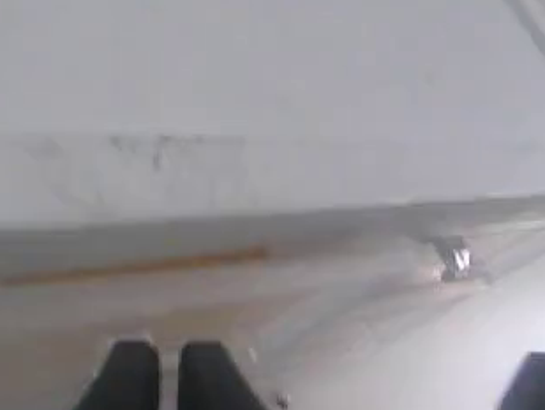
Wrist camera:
the spot at pixel (367, 151) z-depth (inches) ... 8.8
camera range to the spot at pixel (487, 336) (inches) ... 27.4
depth order the spot at pixel (136, 85) vs the spot at pixel (335, 403) - farther ... spot at pixel (335, 403)
3D distance between the spot at pixel (314, 380) and the spot at pixel (335, 403) (inches) ... 0.7
depth order the spot at pixel (314, 380) vs the spot at pixel (501, 149) - farther ... spot at pixel (314, 380)
the spot at pixel (410, 391) z-depth (inches) ... 23.0
distance from the spot at pixel (410, 391) to the spot at pixel (367, 151) (inches) ... 15.4
the spot at pixel (136, 85) → the spot at pixel (487, 336) length (inches) ... 22.4
